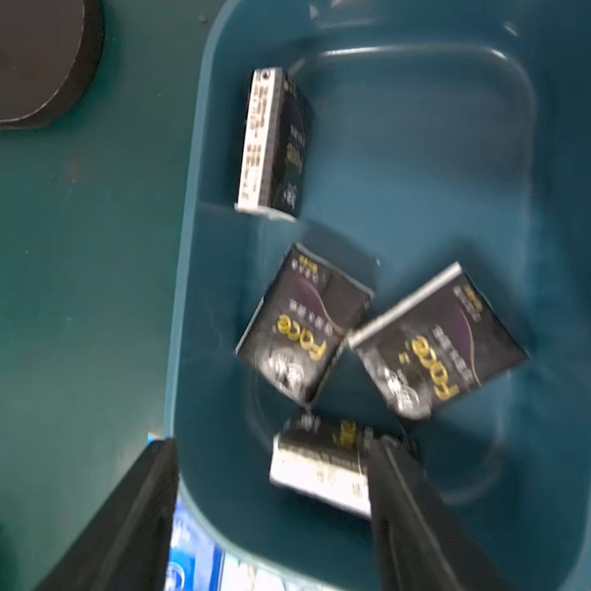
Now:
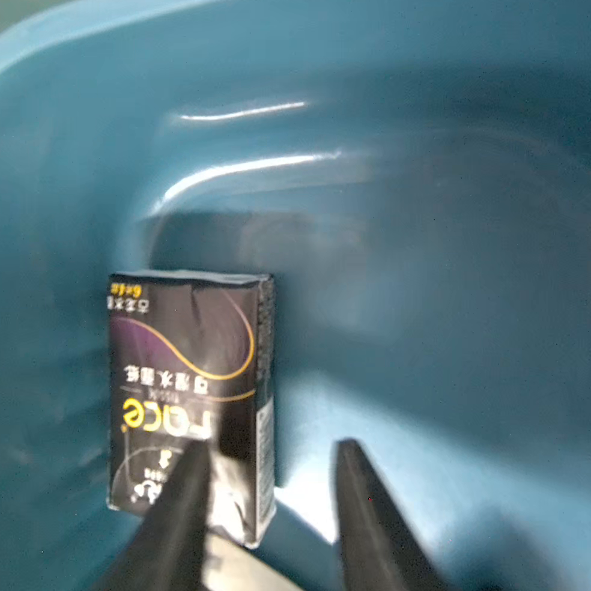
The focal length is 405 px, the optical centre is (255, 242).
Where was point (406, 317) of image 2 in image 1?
[414, 135]
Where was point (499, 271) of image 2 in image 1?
[463, 109]
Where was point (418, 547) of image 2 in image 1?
on the gripper
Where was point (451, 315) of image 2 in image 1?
[438, 132]
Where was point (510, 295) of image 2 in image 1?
[468, 121]
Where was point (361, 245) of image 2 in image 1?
[393, 99]
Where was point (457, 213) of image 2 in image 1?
[444, 81]
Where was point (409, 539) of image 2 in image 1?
on the gripper
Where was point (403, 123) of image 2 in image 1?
[420, 35]
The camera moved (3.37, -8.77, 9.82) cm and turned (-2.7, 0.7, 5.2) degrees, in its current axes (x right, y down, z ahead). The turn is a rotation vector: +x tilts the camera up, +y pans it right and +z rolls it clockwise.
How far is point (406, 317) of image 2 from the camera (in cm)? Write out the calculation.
Match in image 1: (414, 135)
Lens distortion: small, but non-square pixels can throw off triangulation
Estimated depth: about 11.0 cm
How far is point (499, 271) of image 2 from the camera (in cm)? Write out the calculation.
Match in image 1: (463, 109)
Lens distortion: small, but non-square pixels can throw off triangulation
Estimated depth: about 10.3 cm
